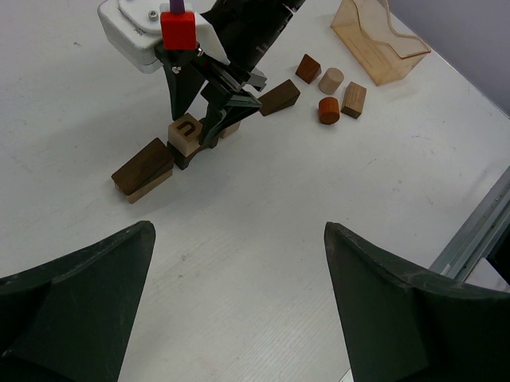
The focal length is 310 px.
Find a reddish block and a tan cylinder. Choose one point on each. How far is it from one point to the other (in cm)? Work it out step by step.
Reddish block: at (178, 27), depth ≈ 17.5 cm
Tan cylinder: at (331, 79), depth ≈ 48.0 cm
Offset across the image ≈ 18.6 cm
Depth offset = 48.0 - 17.5 = 30.5 cm
Distance = √(offset across the image² + depth offset²) = √(18.6² + 30.5²) = 35.7 cm
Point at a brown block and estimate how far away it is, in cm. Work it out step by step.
Location: (355, 95)
Edges: (344, 97), (363, 102)
Size in pixels = √((363 - 344)² + (102 - 97)²) = 20 px
Real size ≈ 3.2 cm
Distance from the camera = focal length × real size / size in pixels = 310 × 3.2 / 20 = 49.6 cm
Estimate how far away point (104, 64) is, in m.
0.420
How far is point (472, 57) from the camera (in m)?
0.648
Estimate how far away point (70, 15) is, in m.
0.440
